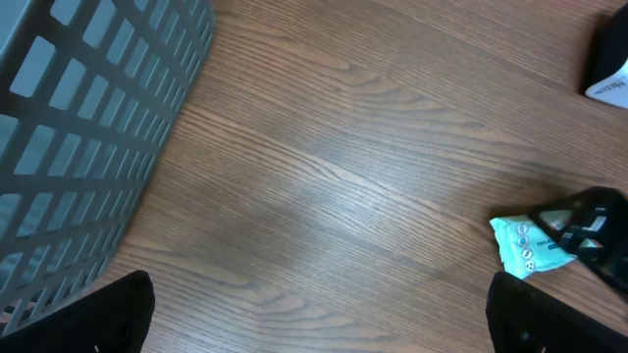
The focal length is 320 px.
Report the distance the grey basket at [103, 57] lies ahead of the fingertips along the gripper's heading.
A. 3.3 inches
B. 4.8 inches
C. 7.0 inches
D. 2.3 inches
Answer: B. 4.8 inches
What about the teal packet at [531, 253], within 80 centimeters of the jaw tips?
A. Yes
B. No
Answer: A. Yes
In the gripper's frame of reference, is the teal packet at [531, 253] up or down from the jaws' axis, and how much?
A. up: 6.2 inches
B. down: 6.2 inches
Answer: B. down: 6.2 inches
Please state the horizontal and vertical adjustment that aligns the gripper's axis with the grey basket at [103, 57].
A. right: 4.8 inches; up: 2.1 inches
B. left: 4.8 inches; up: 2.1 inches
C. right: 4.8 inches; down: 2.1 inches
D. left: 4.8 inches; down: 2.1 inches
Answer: B. left: 4.8 inches; up: 2.1 inches
